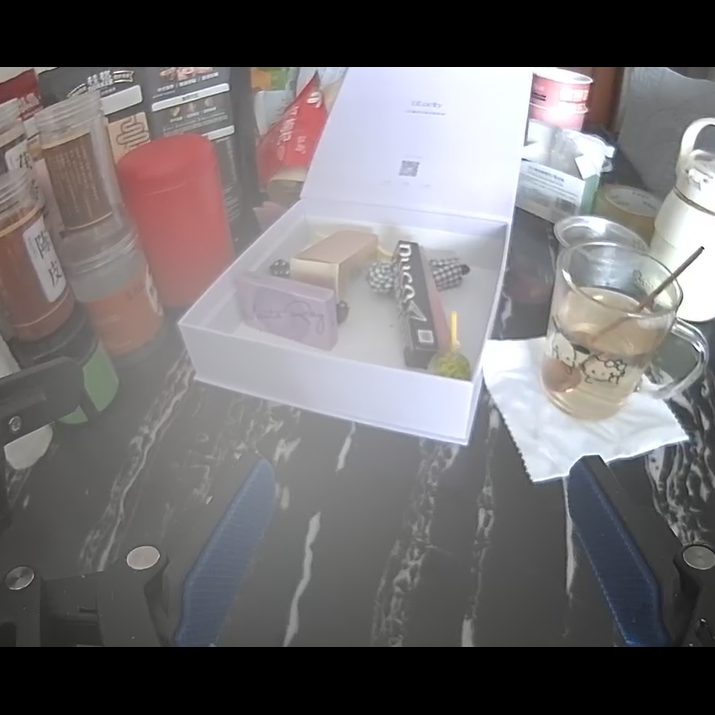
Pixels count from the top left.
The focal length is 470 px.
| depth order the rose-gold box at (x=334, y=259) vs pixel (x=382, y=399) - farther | the rose-gold box at (x=334, y=259) |
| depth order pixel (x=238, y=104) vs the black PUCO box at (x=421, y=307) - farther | pixel (x=238, y=104) |
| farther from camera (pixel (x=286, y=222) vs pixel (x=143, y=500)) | pixel (x=286, y=222) |
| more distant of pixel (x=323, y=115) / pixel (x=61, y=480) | pixel (x=323, y=115) |
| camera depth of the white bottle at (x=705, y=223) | 31 centimetres |
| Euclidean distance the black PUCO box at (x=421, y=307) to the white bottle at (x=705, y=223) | 26 centimetres |
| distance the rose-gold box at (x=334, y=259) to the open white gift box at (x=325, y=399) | 12 centimetres |
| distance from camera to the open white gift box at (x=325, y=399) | 33 centimetres |
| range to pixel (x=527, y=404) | 33 centimetres |
